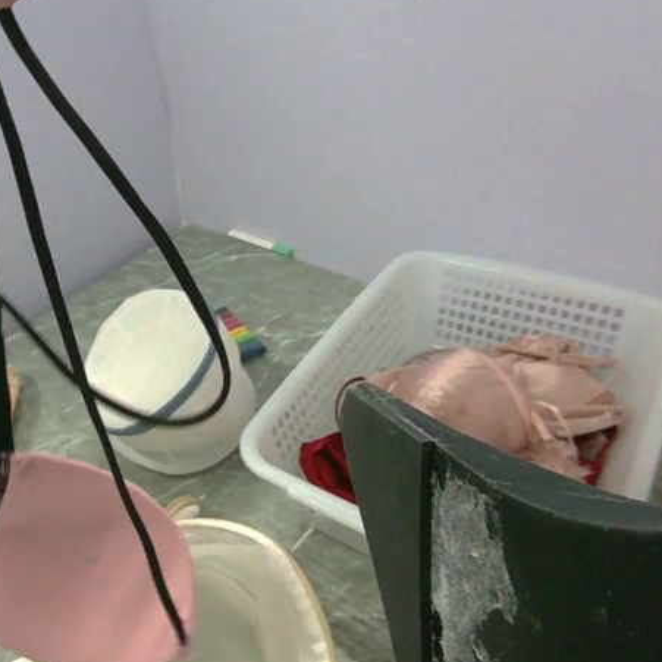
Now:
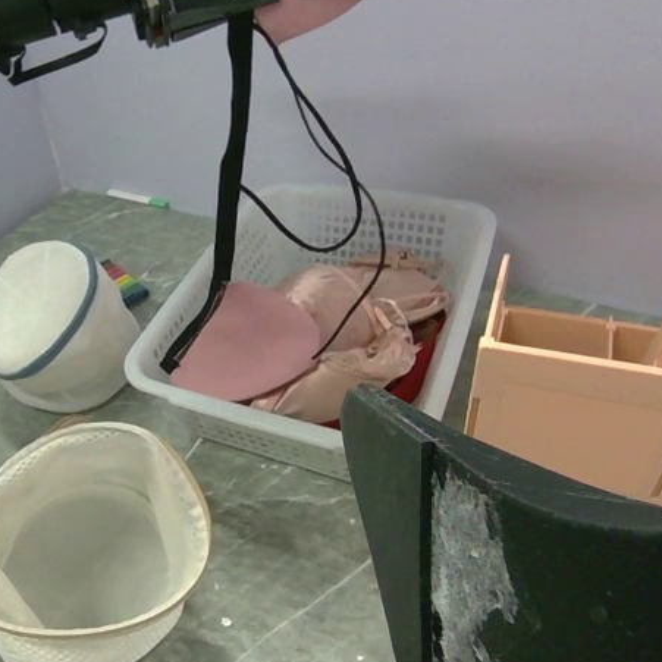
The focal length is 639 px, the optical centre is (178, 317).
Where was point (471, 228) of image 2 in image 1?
[659, 331]
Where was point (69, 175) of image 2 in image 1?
[190, 209]
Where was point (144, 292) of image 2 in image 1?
[261, 349]
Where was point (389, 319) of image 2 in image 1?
[548, 428]
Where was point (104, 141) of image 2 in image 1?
[232, 180]
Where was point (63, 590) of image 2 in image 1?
out of view
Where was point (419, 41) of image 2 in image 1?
[615, 111]
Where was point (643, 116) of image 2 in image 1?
out of view
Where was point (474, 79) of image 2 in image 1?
out of view
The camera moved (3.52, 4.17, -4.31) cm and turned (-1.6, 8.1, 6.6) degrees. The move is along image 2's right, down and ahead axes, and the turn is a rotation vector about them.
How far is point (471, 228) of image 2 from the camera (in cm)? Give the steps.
Same point in image 1: (659, 331)
Lens distortion: small
Corrected for the turn = (659, 331) rotated by (1.6, -8.1, -6.6) degrees = (528, 267)
Parallax in x = 528 − 471 = 57 px
Pixels from centre = 528 − 178 = 350 px
Depth = (focal length × move right − pixels from centre × move ahead) ÷ parallax = (639 × 3.52 − 350 × (-4.31)) ÷ 57 = (2249.28 − (-1508.5)) ÷ 57 = 3757.78 ÷ 57 = 65.9 cm
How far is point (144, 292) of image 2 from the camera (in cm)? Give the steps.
Same point in image 1: (261, 349)
Lens distortion: small
Corrected for the turn = (261, 349) rotated by (1.6, -8.1, -6.6) degrees = (172, 326)
Parallax in y = 326 − 292 = 34 px
Pixels from centre = 326 − 317 = 9 px
Depth = (focal length × move down − pixels from centre × move ahead) ÷ parallax = (639 × 4.17 − 9 × (-4.31)) ÷ 34 = (2664.63 − (-38.79)) ÷ 34 = 2703.42 ÷ 34 = 79.5 cm
